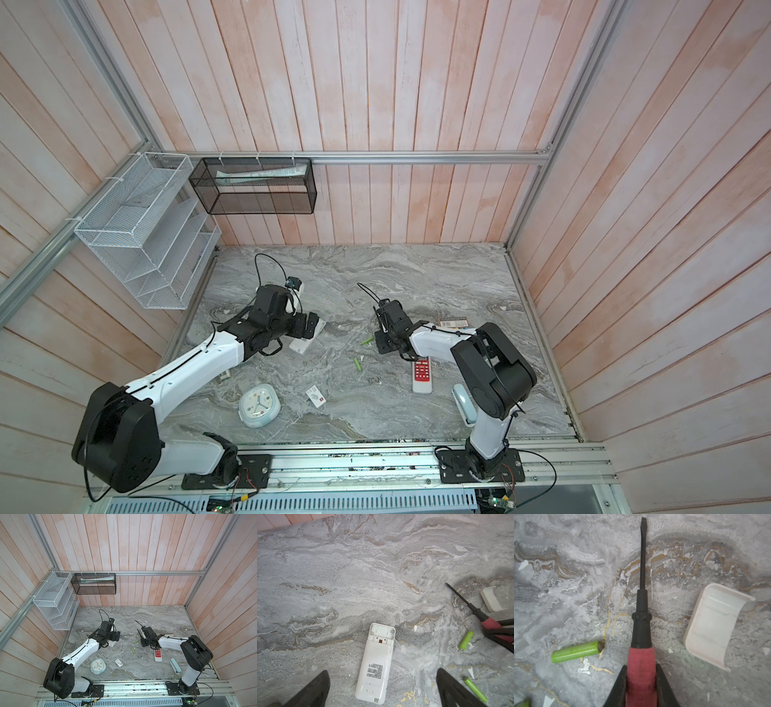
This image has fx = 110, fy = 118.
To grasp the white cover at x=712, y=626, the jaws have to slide right.
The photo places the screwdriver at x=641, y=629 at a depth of 3 in.
